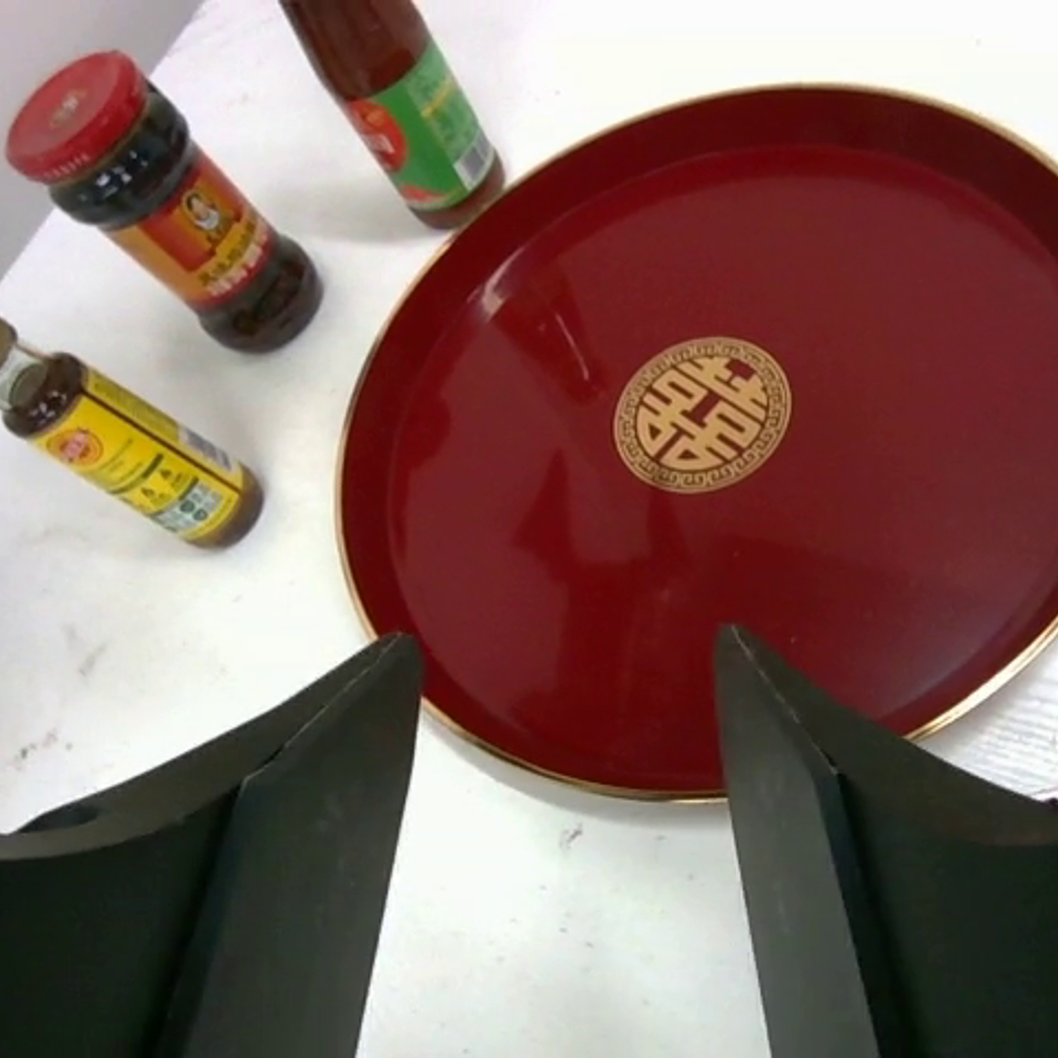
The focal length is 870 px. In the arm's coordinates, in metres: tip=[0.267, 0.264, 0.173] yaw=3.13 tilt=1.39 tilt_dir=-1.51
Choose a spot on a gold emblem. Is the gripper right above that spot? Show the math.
Gold emblem: at (706, 408)
Spot straight below the gripper: (747, 815)
Error right in the picture ≈ -0.001 m
Error up in the picture ≈ 0.152 m
Picture right, in the arm's axes = (cos(yaw), sin(yaw)) = (cos(3.13), sin(3.13)) = (-1.000, 0.012)
Picture up, in the arm's axes = (-sin(yaw), cos(yaw)) = (-0.012, -1.000)
Move = error right × picture right + error up × picture up = -0.001 × (-1.000, 0.012) + 0.152 × (-0.012, -1.000) = (-0.001, -0.152) m
New position = tip + move = (0.267, 0.264) + (-0.001, -0.152) = (0.266, 0.112) m
Length of the move = √((-0.001)² + (-0.152)²) = 0.152 m
Lined up (within 0.02 m)? 0.152 ≥ 0.02, so no
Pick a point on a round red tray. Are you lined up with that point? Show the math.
Round red tray: at (794, 362)
Spot straight below the gripper: (747, 815)
Error right in the picture ≈ 0.035 m
Error up in the picture ≈ 0.164 m
Picture right, in the arm's axes = (cos(yaw), sin(yaw)) = (cos(3.13), sin(3.13)) = (-1.000, 0.012)
Picture up, in the arm's axes = (-sin(yaw), cos(yaw)) = (-0.012, -1.000)
Move = error right × picture right + error up × picture up = 0.035 × (-1.000, 0.012) + 0.164 × (-0.012, -1.000) = (-0.037, -0.164) m
New position = tip + move = (0.267, 0.264) + (-0.037, -0.164) = (0.230, 0.100) m
Length of the move = √((-0.037)² + (-0.164)²) = 0.168 m
Lined up (within 0.02 m)? 0.168 ≥ 0.02, so no
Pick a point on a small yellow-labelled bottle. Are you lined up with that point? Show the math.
Small yellow-labelled bottle: at (54, 397)
Spot straight below the gripper: (747, 815)
Error right in the picture ≈ -0.223 m
Error up in the picture ≈ 0.145 m
Picture right, in the arm's axes = (cos(yaw), sin(yaw)) = (cos(3.13), sin(3.13)) = (-1.000, 0.012)
Picture up, in the arm's axes = (-sin(yaw), cos(yaw)) = (-0.012, -1.000)
Move = error right × picture right + error up × picture up = -0.223 × (-1.000, 0.012) + 0.145 × (-0.012, -1.000) = (0.221, -0.148) m
New position = tip + move = (0.267, 0.264) + (0.221, -0.148) = (0.488, 0.116) m
Length of the move = √(0.221² + (-0.148)²) = 0.266 m
Lined up (within 0.02 m)? 0.266 ≥ 0.02, so no
